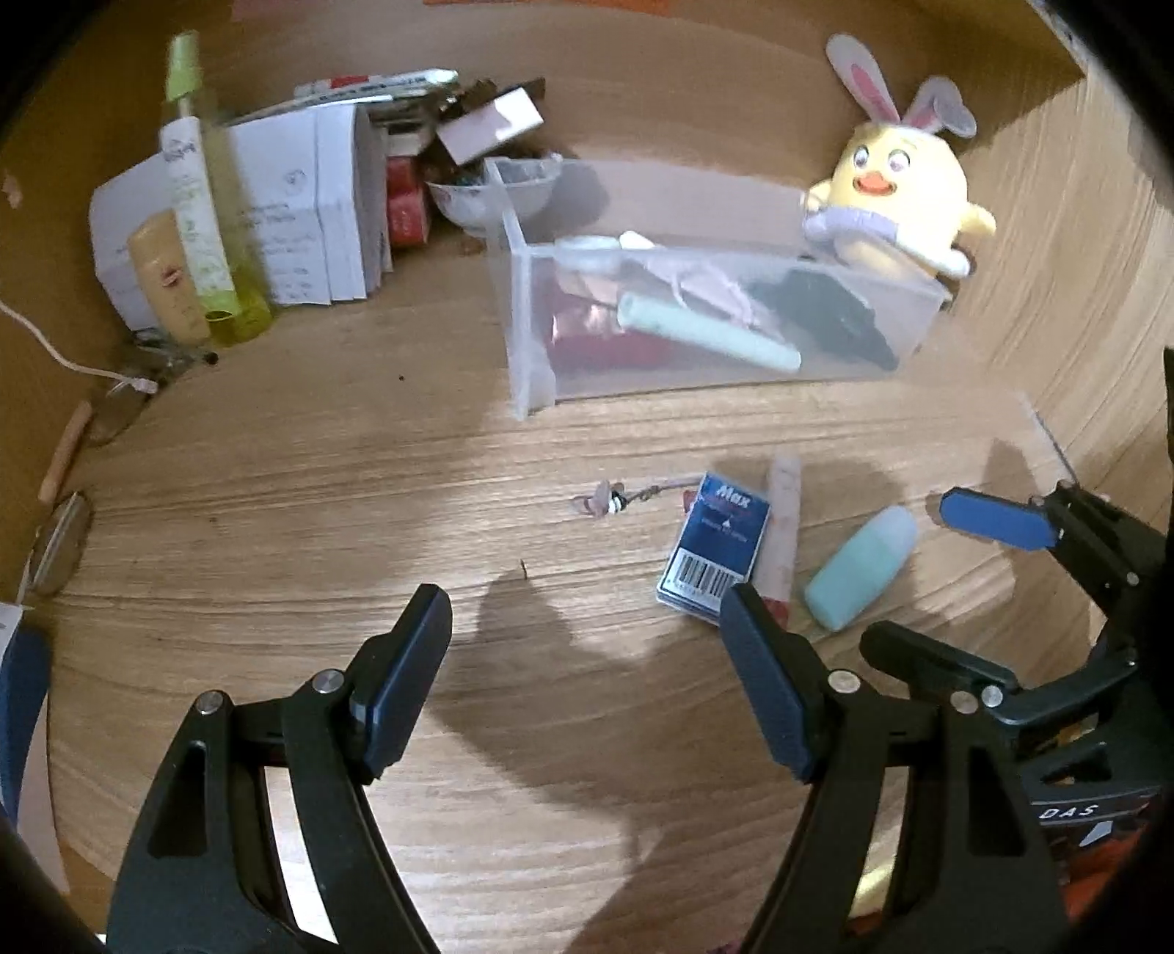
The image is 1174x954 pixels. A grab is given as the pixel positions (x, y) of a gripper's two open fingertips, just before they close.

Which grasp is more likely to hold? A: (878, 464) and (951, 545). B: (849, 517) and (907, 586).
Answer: B

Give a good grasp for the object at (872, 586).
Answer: [[828, 523], [897, 610]]

